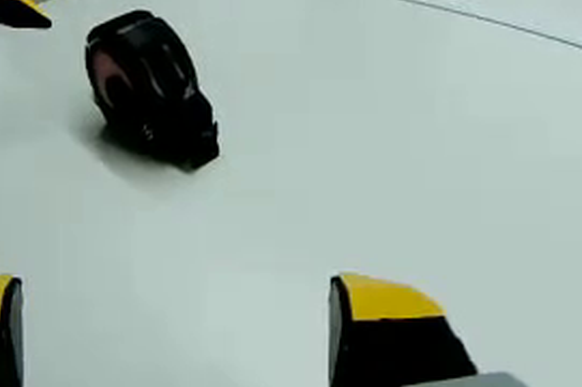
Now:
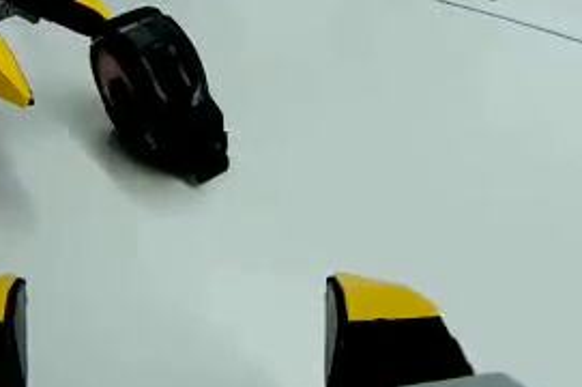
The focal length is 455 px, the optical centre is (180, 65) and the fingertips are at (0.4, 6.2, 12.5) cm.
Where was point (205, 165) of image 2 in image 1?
[198, 153]
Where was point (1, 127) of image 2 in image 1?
out of view
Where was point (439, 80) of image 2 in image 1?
[409, 72]
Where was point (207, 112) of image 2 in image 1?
[197, 105]
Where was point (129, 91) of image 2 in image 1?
[128, 87]
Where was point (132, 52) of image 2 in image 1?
[130, 52]
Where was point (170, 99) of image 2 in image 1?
[166, 94]
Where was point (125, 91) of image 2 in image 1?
[123, 87]
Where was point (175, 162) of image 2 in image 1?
[170, 151]
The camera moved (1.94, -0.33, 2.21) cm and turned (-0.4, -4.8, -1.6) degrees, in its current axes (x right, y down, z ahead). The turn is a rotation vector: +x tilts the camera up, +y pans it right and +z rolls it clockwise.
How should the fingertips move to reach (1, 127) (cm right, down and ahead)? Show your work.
Same point in image 1: out of view, so can't triangulate
Estimated depth ≈ 34.4 cm
Right of the camera ≈ -14.5 cm
Down from the camera ≈ 5.0 cm
From the fingertips = (right, down, depth) - fingertips = (-14.5, 5.0, 34.4) - (0.4, 6.2, 12.5) = (-14.9, -1.2, 21.9) cm
Between the fingers? no
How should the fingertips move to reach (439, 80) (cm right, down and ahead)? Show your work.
Same point in image 1: (409, 72)
Lens distortion: too large to triangulate
Estimated depth ≈ 30.0 cm
Right of the camera ≈ 19.2 cm
Down from the camera ≈ 1.1 cm
From the fingertips = (right, down, depth) - fingertips = (19.2, 1.1, 30.0) - (0.4, 6.2, 12.5) = (18.8, -5.1, 17.5) cm
Between the fingers? no
